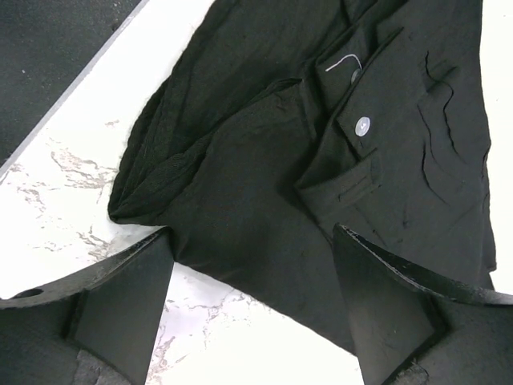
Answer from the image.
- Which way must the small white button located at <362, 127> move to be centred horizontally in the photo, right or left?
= left
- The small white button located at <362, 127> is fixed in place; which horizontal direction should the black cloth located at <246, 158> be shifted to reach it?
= right
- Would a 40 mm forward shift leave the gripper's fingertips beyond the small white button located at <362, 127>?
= no
